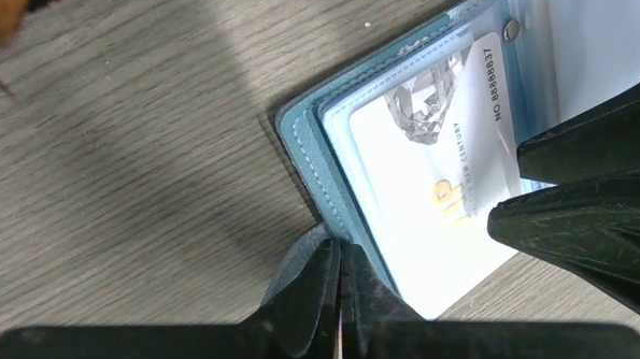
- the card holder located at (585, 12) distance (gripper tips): 11 centimetres
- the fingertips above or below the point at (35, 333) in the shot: Above
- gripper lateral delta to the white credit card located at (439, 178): Right: 3 centimetres
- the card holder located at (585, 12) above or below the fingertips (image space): Above
